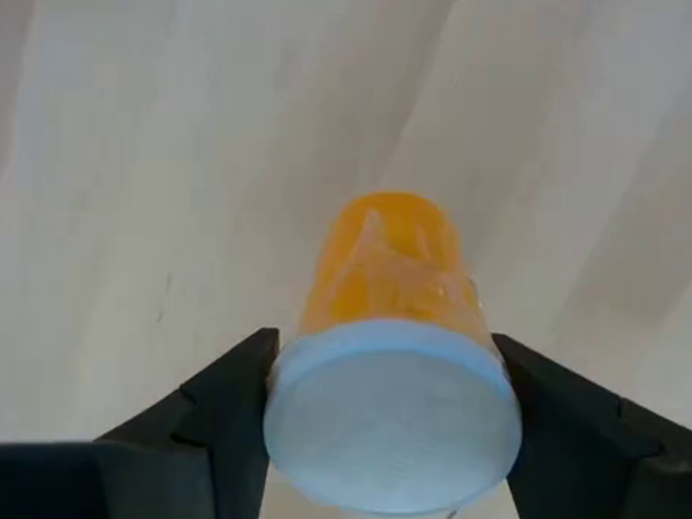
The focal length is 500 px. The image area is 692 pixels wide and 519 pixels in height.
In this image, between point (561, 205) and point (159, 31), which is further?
point (561, 205)

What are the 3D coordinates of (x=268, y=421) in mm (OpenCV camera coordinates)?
(-12, 26, 79)

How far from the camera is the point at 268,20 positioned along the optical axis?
182 millimetres

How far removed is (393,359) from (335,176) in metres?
0.127

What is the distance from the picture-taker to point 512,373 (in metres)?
0.086

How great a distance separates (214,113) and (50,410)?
0.150m

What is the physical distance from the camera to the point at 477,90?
19.0 centimetres

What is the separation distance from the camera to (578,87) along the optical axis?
19.1 cm

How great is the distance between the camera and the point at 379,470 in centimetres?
8.6

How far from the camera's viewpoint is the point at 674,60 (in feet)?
0.622

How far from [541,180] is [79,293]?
0.194 metres

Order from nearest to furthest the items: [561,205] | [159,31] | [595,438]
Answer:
[595,438] → [159,31] → [561,205]

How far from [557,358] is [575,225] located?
0.194 feet

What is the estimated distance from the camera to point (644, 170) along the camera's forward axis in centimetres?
20.0

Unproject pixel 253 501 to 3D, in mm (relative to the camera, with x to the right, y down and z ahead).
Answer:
(-14, 37, 75)

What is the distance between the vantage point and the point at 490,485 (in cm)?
8.6

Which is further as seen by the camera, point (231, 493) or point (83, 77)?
point (83, 77)

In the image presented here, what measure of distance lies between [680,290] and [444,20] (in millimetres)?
150

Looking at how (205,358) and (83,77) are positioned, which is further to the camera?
(205,358)

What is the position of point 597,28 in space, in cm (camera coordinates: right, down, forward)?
(9.3, -8.6, 18.6)

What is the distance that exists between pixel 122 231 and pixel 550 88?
6.94 inches

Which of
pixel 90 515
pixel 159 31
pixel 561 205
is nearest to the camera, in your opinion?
pixel 90 515

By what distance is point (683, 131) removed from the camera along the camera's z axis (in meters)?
0.196
